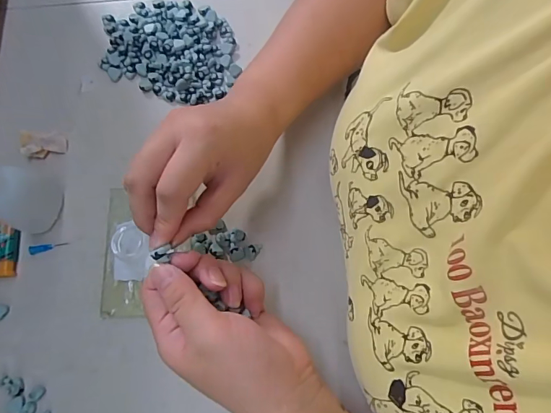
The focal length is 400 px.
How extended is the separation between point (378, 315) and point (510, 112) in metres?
0.129

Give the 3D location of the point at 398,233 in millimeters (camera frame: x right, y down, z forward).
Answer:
(72, 16, 233)

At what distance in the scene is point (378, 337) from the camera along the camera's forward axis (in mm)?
233

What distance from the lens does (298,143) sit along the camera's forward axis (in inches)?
13.89

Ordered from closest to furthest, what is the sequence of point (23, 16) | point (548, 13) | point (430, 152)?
point (548, 13)
point (430, 152)
point (23, 16)

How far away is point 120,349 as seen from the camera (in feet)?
1.030

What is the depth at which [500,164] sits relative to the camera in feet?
0.600

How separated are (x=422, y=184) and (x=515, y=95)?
2.46 inches

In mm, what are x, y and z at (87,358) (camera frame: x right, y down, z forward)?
(-145, 118, 310)

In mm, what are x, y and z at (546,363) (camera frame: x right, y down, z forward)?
(109, 63, 162)

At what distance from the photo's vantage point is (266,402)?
211 millimetres

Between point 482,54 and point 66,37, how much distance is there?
1.214ft

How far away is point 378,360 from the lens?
231 millimetres

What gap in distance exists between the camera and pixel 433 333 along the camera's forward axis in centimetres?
20.6

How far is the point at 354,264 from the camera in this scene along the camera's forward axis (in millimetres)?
261

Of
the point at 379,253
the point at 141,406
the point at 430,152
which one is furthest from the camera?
the point at 141,406

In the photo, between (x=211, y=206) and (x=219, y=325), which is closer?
(x=219, y=325)

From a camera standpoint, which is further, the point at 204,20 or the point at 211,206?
the point at 204,20

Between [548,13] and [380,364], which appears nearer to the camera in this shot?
[548,13]

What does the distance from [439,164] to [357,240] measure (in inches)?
2.87

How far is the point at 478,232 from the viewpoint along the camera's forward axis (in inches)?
7.37

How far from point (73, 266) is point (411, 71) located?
0.293m

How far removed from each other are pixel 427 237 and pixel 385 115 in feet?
0.252
